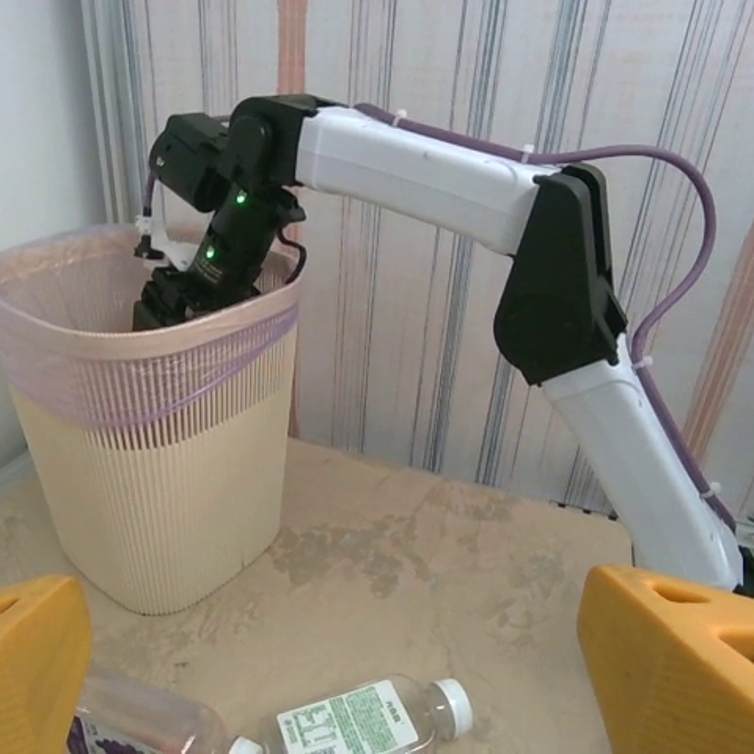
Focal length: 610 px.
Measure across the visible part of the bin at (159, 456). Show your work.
Real size ≈ 24.6 cm
Opposite edges: (16, 407), (287, 432)
Apparent size = sqrt((287 - 16)^2 + (432 - 407)^2) = 272 px
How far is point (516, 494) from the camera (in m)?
0.761
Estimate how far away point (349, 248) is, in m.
0.780
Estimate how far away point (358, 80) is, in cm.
69.2
